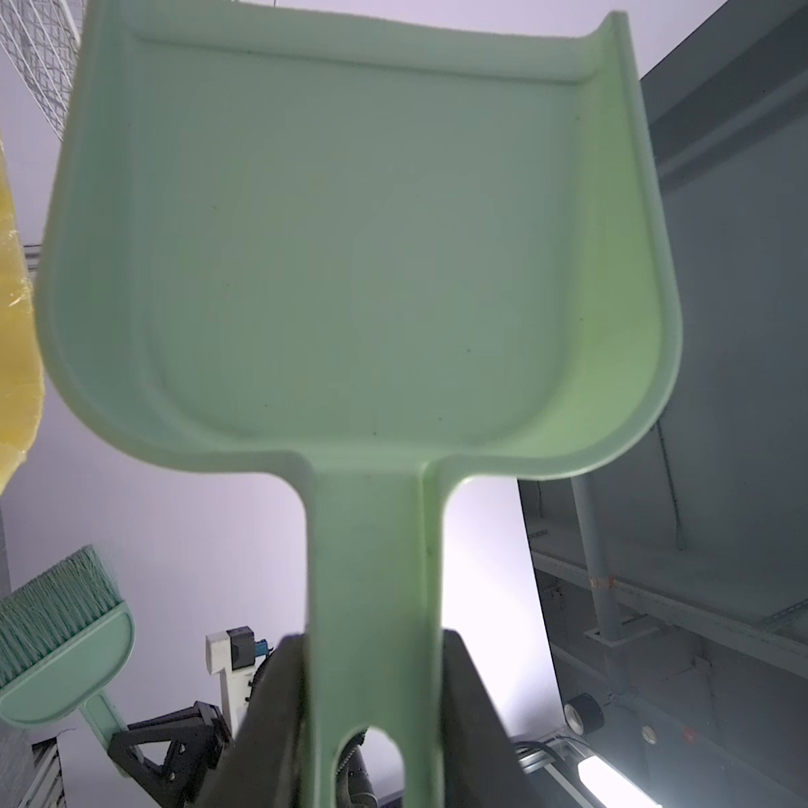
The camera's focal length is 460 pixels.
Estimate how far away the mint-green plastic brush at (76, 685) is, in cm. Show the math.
Actual size ≈ 15.4 cm
Edge pixels: (19, 588), (109, 741)
Apparent size = √((109 − 19)² + (741 − 588)²) = 178 px
Depth = focal length × actual size / apparent size = 460 × 15.4 / 178 = 39.8 cm
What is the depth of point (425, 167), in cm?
12.7
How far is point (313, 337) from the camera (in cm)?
12.0
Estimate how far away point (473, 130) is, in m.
0.129
